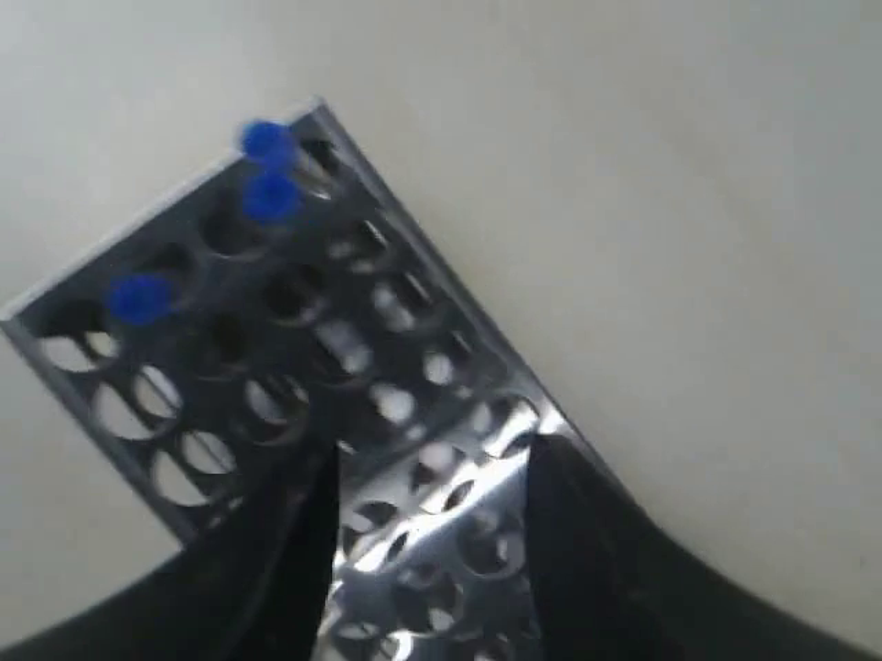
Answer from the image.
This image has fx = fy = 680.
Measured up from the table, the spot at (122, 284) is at 9 cm.
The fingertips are 17 cm off the table.
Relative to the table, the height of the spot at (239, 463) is 8 cm.
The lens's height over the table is 29 cm.
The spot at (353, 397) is 8 cm above the table.
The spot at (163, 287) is 9 cm above the table.
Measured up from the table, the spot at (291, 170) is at 9 cm.
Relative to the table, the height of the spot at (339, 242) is 8 cm.
